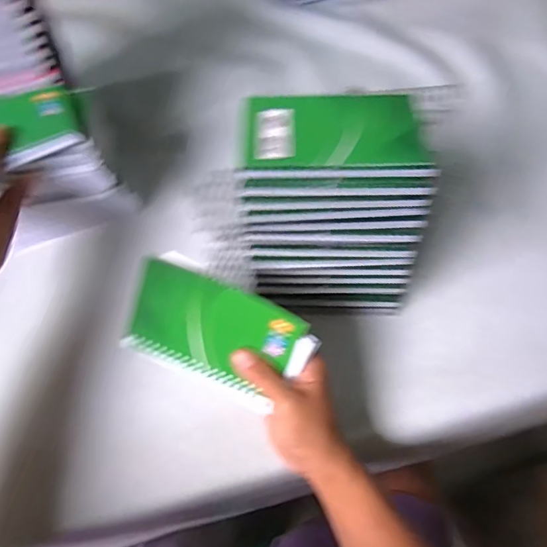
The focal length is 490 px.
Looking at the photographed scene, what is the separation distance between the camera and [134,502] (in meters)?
0.381

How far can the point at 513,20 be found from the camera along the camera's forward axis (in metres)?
0.681

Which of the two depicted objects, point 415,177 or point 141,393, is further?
point 141,393

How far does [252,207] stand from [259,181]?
0.076ft

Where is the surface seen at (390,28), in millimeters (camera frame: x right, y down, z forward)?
(162, -340, 683)

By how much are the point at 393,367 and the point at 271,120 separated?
23.0 centimetres

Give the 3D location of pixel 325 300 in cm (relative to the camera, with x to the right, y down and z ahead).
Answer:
(4.7, 2.4, 44.8)

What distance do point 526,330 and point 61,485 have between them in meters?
0.422

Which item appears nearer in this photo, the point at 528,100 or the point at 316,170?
the point at 316,170

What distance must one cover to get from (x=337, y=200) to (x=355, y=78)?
0.366m

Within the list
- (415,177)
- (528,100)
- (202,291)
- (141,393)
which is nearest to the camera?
(415,177)

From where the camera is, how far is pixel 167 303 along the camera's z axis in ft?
1.225

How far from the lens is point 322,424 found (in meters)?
0.343

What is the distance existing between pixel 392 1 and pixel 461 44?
128mm

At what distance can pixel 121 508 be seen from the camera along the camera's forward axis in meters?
0.378

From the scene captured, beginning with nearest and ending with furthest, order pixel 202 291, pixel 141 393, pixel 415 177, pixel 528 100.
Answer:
pixel 415 177
pixel 202 291
pixel 141 393
pixel 528 100

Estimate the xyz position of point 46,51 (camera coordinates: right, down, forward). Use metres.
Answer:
(-0.208, -0.203, 0.451)

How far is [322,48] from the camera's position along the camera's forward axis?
2.211ft

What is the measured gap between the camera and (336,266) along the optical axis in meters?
0.408

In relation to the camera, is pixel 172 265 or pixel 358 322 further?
pixel 358 322

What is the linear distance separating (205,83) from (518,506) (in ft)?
3.114

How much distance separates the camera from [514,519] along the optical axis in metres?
0.942

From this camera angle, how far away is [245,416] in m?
0.402
